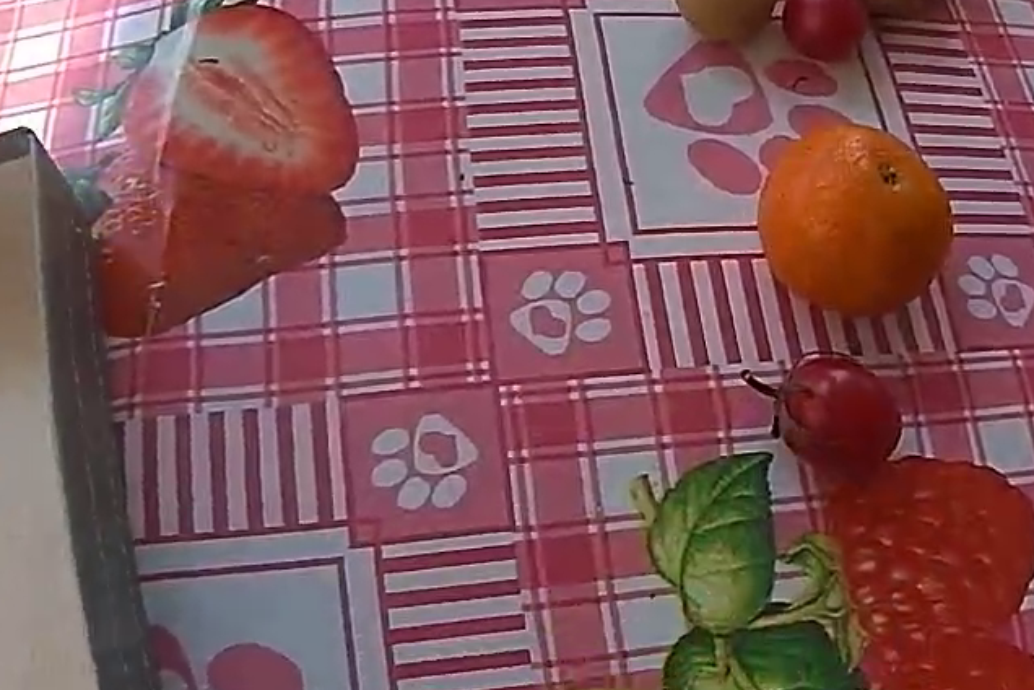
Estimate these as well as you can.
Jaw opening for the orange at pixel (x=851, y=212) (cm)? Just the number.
3.7
